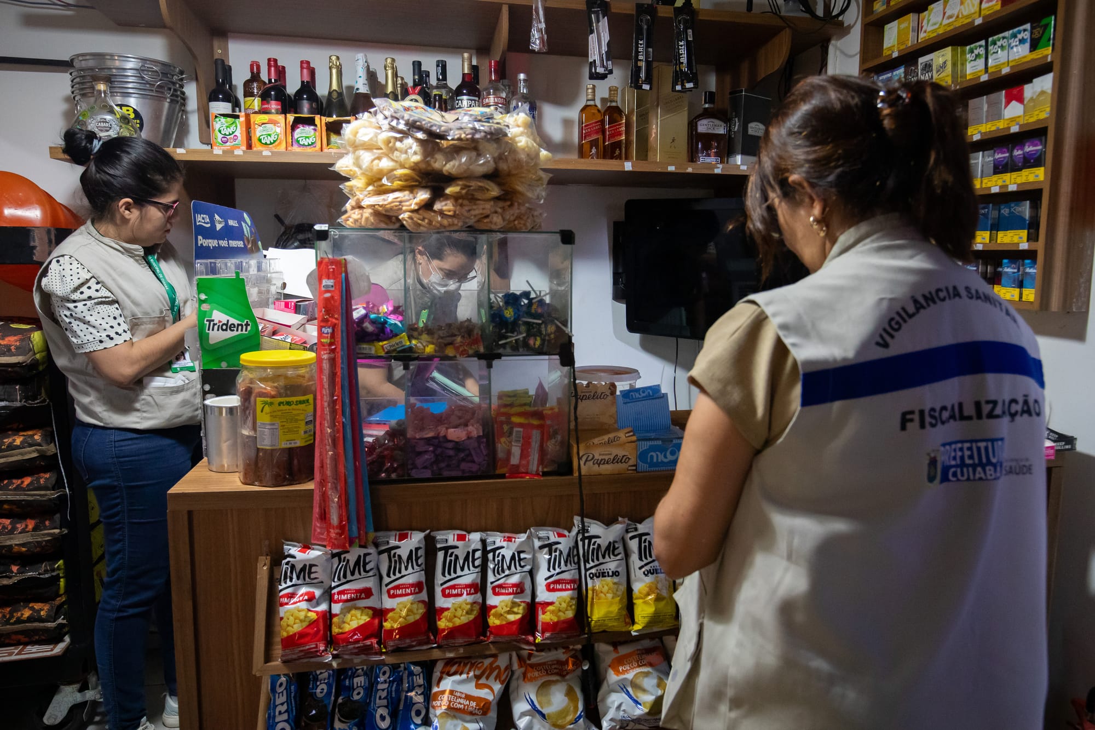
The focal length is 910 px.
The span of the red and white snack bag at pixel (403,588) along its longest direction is 0.24 m.
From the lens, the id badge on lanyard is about 2.43 m away.
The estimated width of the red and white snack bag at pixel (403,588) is 0.09 m.
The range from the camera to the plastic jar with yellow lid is 1.81 m.
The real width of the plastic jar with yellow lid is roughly 0.15 m.
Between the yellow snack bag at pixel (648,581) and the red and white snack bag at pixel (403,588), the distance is 0.53 m.
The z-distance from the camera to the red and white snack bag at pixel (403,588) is 1.89 m.
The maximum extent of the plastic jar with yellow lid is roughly 0.28 m.
